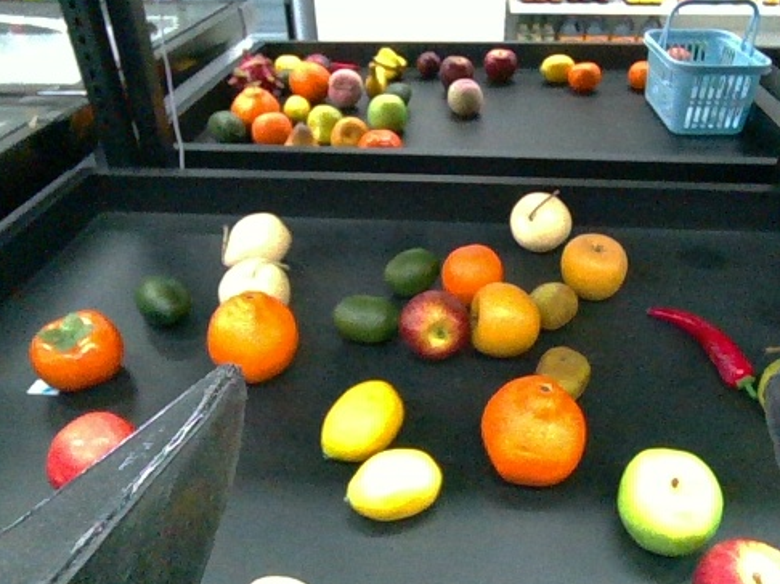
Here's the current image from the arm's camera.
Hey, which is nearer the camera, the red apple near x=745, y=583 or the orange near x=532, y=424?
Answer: the red apple
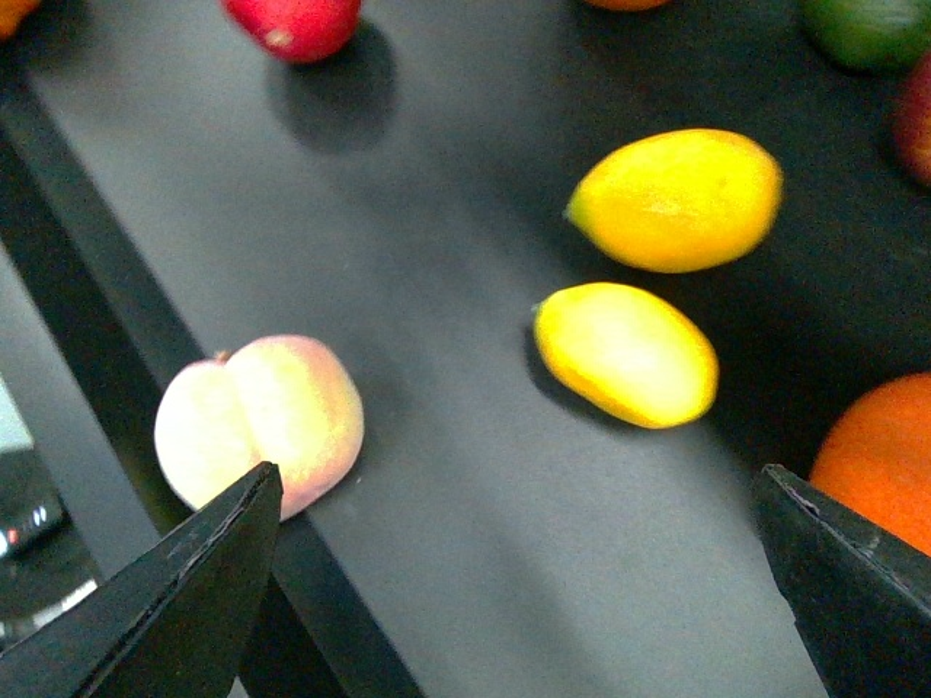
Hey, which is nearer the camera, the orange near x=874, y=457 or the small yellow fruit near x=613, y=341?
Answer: the orange
